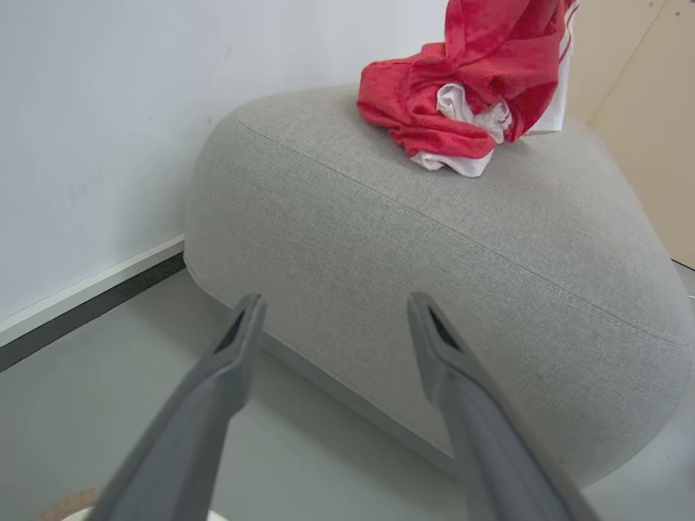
The distance from the camera to the dark skirting strip seen at 8,356 is 390 millimetres.
From the lens, the white wall seen at 8,144 is about 306 millimetres away.
Between point 155,323 and point 276,280, the one closer to the camera is point 276,280.
In terms of distance to the camera, between point 297,136 and point 603,378 the larger belongs to point 297,136.
